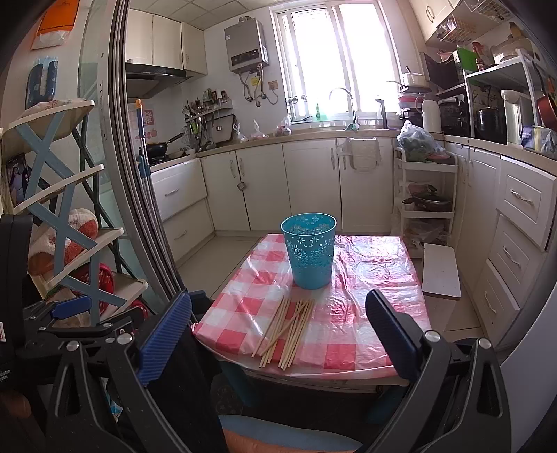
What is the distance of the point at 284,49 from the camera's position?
1.486 m

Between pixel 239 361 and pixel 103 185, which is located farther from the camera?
pixel 103 185

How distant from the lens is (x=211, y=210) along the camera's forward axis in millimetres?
1820

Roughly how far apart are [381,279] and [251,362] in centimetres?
36.9

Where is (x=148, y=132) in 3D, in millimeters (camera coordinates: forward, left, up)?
(1637, 1260, 972)

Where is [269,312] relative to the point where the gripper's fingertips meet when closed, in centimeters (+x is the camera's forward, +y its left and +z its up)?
(33.7, 2.2, -14.4)

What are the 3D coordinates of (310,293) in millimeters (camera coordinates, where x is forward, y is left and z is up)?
(506, -78, -147)

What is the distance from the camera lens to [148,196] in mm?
679

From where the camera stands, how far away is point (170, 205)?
53.02 inches

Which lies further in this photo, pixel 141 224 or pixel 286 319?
pixel 141 224

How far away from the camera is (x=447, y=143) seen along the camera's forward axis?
938mm

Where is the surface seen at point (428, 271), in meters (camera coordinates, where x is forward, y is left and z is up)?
(0.696, -0.604, -0.154)

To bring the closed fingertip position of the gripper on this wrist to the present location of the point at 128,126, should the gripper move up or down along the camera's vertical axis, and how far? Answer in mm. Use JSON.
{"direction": "up", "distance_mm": 342}

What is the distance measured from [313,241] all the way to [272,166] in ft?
3.742

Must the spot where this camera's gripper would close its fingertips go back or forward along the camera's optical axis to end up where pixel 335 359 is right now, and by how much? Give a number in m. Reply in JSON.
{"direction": "forward", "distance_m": 0.193}

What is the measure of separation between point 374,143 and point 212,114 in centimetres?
160.8

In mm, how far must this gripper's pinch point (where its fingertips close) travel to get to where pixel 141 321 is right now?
127

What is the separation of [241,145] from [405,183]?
1.140m

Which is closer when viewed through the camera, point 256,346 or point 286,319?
point 256,346

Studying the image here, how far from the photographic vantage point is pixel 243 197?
165.6cm

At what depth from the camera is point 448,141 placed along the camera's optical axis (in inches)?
36.23

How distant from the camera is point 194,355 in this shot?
1.193ft

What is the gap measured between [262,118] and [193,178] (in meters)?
0.876

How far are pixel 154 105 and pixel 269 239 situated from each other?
1.966 metres

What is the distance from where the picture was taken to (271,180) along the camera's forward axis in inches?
60.12

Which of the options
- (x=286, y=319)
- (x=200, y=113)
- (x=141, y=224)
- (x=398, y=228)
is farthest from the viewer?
(x=200, y=113)

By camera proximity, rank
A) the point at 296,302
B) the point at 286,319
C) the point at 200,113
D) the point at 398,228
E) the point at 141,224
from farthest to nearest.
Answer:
the point at 200,113, the point at 398,228, the point at 141,224, the point at 296,302, the point at 286,319
